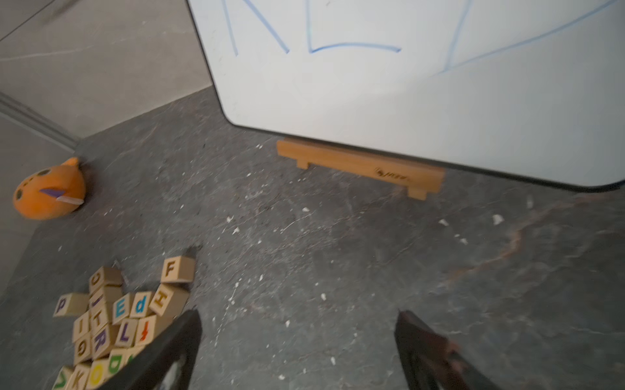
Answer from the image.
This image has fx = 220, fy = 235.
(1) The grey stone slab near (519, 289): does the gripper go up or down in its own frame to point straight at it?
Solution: down
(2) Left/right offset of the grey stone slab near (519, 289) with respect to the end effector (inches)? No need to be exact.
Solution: right: 8
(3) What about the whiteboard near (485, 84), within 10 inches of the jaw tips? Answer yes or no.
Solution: Yes.
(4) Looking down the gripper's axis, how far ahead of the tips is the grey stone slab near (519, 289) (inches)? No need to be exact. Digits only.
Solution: 3
